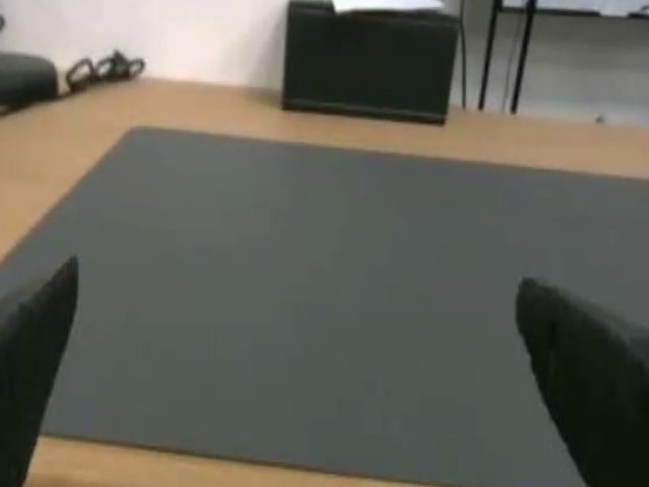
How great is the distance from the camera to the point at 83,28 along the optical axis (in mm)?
765

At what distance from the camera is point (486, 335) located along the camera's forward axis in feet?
1.025

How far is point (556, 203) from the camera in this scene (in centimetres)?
50.6

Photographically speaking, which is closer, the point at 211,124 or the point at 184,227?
the point at 184,227

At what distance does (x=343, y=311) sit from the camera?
31.3 cm

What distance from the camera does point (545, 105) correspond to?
3.027 m

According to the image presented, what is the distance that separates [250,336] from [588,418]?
0.191 meters

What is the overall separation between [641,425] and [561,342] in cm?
2.2

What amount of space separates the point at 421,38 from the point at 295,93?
0.151m

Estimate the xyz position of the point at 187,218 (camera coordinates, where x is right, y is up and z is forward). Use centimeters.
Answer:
(-9.4, 1.3, 38.5)

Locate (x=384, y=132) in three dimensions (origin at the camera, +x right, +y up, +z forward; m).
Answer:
(0.065, 0.093, 0.662)

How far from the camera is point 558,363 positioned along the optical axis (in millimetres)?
118

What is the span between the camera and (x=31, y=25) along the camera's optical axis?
0.760 meters

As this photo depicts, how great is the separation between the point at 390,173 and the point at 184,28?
0.394 meters

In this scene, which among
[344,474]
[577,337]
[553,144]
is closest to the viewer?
[577,337]

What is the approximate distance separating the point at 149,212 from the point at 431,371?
210 mm

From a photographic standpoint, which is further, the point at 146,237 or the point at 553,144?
the point at 553,144

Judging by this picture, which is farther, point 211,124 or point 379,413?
point 211,124

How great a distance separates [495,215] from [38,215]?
340mm

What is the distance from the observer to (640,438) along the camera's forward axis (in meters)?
0.096

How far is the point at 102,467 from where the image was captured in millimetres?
201

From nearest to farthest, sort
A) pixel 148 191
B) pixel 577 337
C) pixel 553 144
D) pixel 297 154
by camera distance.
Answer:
pixel 577 337 < pixel 148 191 < pixel 297 154 < pixel 553 144

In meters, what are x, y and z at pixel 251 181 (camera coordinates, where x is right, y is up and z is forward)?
(-0.060, 0.038, 0.462)
